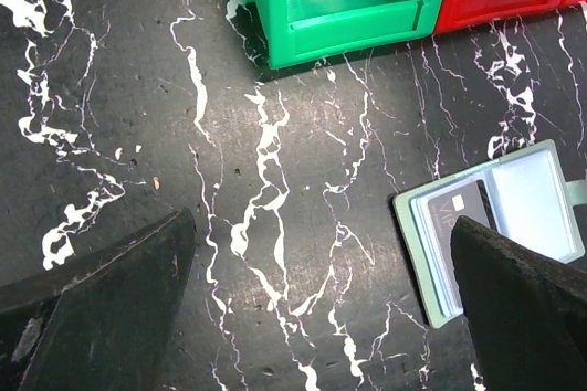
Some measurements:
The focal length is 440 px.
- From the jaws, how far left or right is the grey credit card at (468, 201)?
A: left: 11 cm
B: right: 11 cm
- B
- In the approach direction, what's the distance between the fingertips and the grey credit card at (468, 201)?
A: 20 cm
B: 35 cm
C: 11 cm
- C
